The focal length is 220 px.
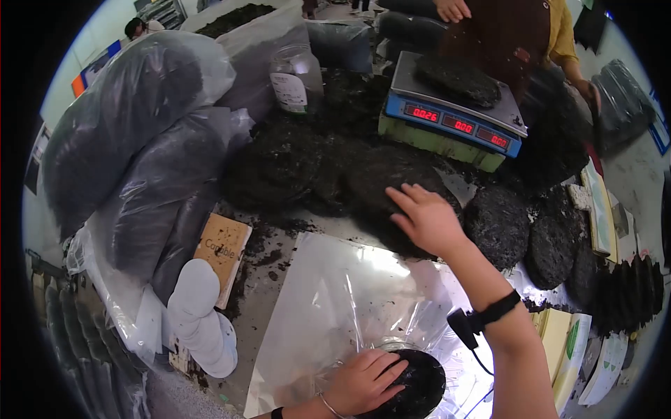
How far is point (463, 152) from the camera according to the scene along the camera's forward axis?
0.502 metres

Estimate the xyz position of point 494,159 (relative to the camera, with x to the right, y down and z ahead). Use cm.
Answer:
(38.5, -16.2, 47.0)

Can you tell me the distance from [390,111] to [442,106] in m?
0.117

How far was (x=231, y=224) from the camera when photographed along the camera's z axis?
17.94 inches

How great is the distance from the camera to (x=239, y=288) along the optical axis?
423mm

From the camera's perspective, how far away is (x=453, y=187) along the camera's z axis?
1.674ft

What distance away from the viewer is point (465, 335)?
0.836 feet

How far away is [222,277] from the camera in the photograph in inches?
16.06

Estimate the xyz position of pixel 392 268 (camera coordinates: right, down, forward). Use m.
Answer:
(0.083, 0.099, 0.422)

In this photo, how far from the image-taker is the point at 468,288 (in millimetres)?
276

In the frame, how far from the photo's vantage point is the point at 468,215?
0.456 m

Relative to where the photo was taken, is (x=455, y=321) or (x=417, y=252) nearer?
(x=455, y=321)

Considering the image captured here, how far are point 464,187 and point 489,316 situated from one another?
364 mm

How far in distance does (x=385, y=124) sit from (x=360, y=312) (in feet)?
1.466

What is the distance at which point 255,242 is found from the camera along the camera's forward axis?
45.9 centimetres

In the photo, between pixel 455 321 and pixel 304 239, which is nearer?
pixel 455 321

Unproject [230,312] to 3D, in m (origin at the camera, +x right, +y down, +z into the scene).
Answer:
(-0.274, 0.212, 0.402)

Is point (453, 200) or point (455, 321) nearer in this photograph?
point (455, 321)

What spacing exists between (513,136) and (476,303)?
391mm

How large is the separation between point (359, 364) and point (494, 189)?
491mm

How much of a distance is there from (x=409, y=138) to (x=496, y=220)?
12.07 inches
